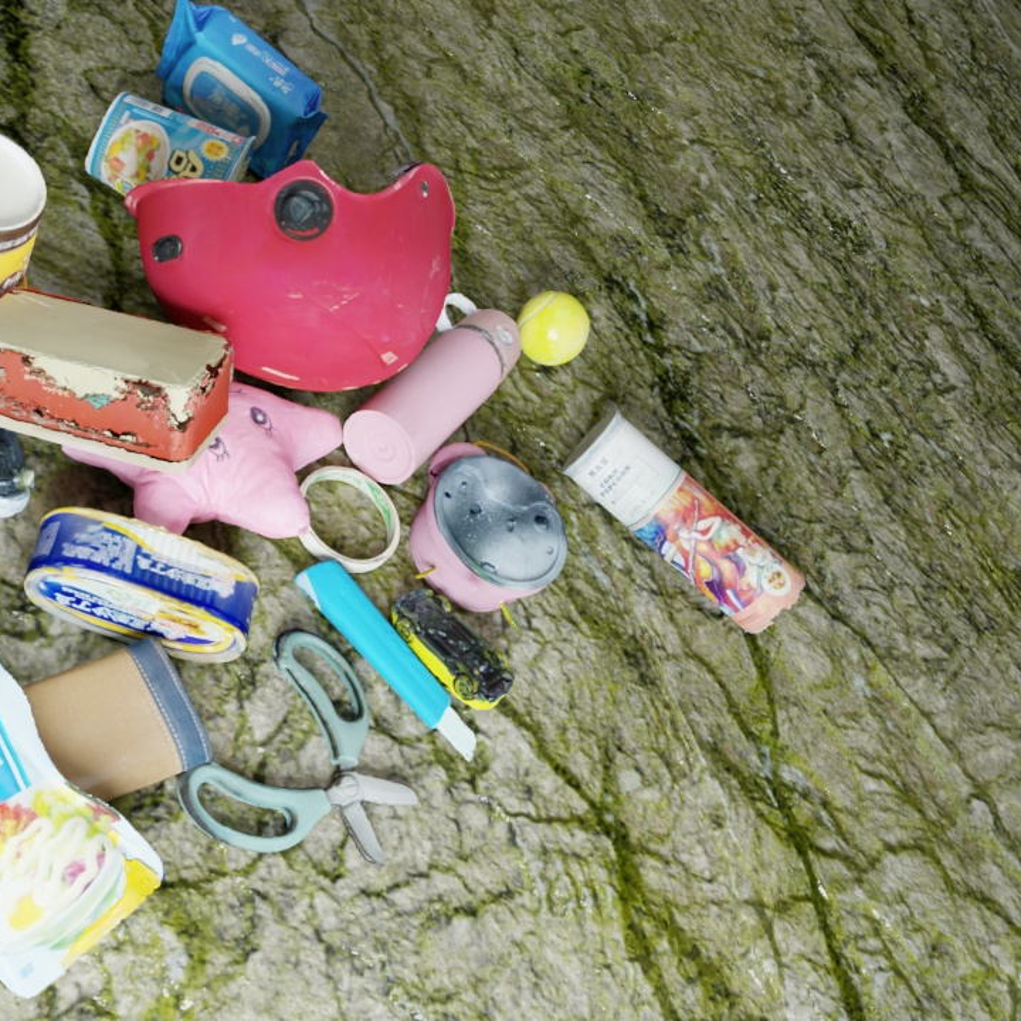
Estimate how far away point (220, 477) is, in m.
0.87
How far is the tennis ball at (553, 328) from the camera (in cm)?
116.2
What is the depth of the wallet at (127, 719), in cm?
78.6
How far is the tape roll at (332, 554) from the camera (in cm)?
97.5
